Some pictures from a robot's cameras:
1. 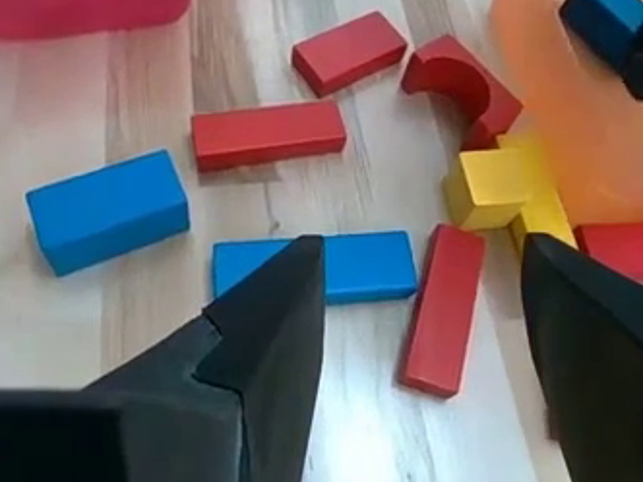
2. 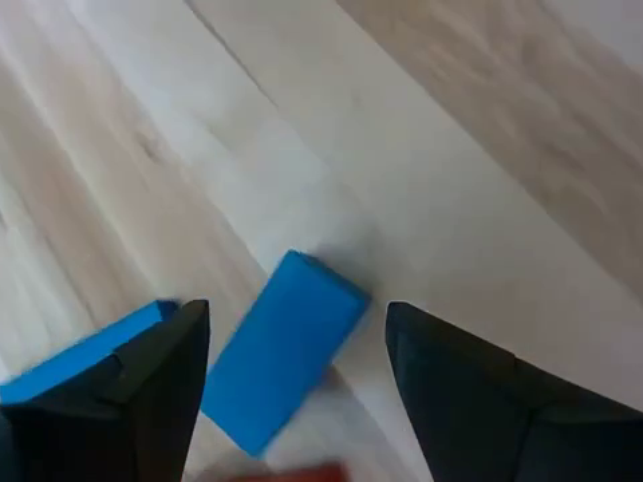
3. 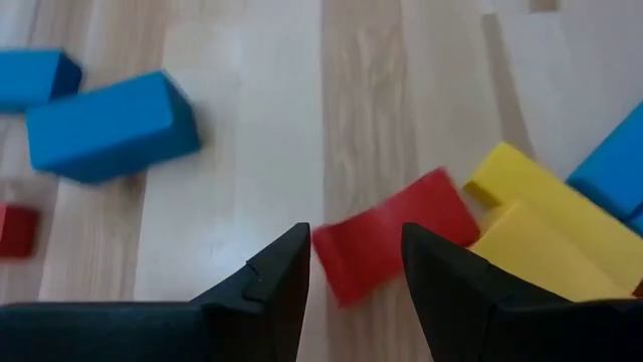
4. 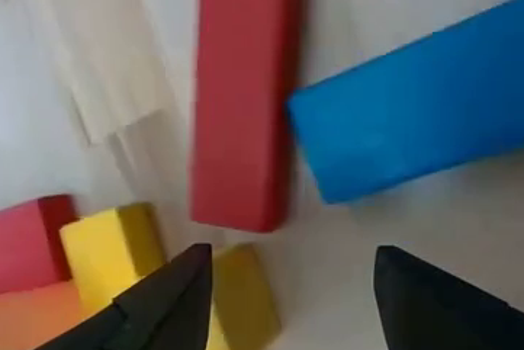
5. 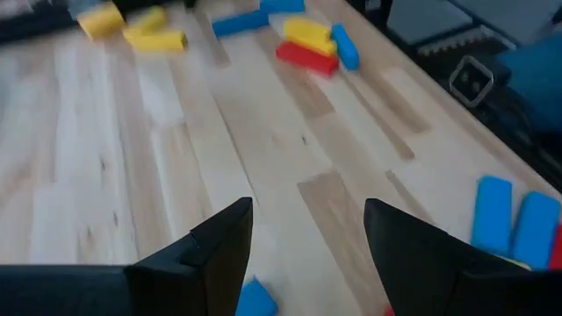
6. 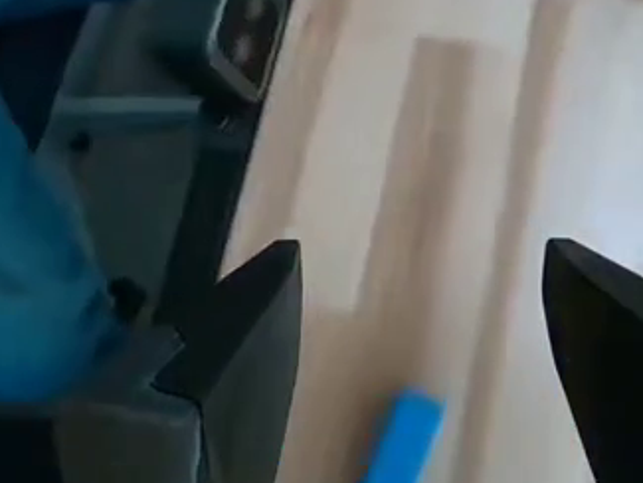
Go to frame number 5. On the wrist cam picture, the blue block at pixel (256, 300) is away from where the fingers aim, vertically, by 0.114m down.
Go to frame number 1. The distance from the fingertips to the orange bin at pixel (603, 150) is 0.211m.
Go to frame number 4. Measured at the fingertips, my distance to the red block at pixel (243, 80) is 0.048m.
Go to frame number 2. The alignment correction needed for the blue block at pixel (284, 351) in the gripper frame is 0.003m left and 0.021m down.
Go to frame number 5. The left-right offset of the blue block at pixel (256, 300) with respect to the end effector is 0.030m left.
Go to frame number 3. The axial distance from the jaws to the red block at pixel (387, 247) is 0.021m.
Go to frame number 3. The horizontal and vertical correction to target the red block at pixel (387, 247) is 0.016m right and 0.015m down.
